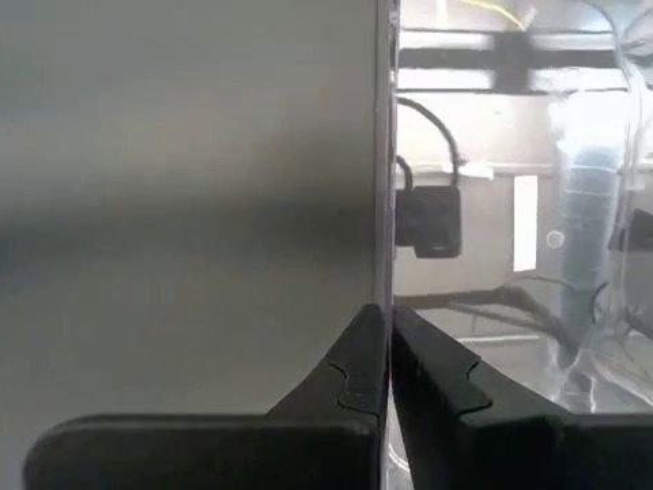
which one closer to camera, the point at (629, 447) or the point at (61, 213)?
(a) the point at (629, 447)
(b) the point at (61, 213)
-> (a)
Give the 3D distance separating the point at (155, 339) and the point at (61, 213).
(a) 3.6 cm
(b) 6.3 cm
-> (b)
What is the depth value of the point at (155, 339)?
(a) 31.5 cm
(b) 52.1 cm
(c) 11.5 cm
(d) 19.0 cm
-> (d)
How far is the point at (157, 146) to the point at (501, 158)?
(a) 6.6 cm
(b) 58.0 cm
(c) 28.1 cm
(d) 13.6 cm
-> (d)
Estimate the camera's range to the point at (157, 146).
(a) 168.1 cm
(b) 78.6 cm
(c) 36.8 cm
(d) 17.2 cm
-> (d)
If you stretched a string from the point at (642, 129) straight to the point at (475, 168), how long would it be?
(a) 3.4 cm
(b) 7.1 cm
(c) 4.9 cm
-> (b)
